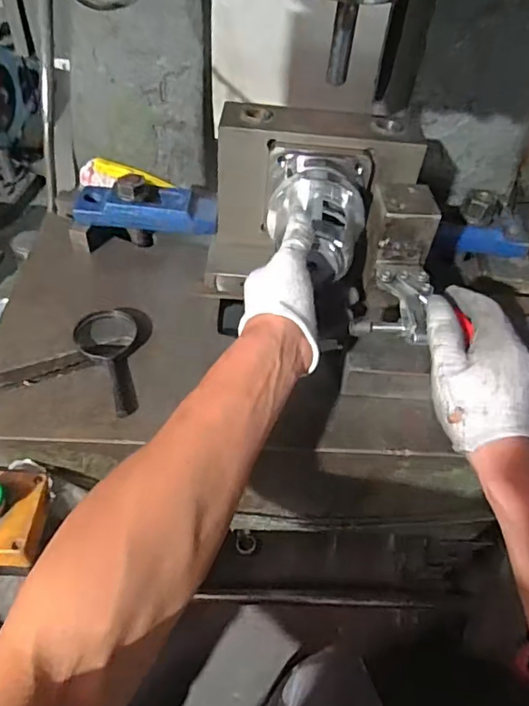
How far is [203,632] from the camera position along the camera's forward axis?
3.284 ft

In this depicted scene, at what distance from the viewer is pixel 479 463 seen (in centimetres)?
34.9

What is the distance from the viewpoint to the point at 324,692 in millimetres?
574

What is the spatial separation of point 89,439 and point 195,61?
429 mm

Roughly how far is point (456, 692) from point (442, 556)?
0.214 metres

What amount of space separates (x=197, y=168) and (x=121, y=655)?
0.579 metres

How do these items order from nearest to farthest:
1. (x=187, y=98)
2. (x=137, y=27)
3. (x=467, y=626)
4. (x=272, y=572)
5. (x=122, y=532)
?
(x=122, y=532) → (x=137, y=27) → (x=187, y=98) → (x=467, y=626) → (x=272, y=572)

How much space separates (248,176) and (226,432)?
298 millimetres

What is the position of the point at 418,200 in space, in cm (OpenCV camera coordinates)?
(13.2, -13.1, 43.8)

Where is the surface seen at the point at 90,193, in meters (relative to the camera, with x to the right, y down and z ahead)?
(-0.199, -0.183, 0.584)

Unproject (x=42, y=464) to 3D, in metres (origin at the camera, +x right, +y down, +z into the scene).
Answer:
(-0.204, 0.102, 0.467)

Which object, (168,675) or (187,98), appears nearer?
(187,98)

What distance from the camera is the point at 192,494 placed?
11.66 inches

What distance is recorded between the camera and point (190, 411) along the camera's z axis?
32.5cm

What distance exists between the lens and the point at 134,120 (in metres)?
0.620

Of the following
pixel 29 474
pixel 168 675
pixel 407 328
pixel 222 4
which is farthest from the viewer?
pixel 222 4

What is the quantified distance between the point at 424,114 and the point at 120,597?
0.609m

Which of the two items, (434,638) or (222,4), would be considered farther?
(222,4)

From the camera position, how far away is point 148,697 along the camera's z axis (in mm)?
895

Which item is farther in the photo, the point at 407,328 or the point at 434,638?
the point at 434,638

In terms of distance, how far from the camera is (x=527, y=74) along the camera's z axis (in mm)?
574

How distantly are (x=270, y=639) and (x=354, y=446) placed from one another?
0.741 metres

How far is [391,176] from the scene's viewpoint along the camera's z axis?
1.649 feet
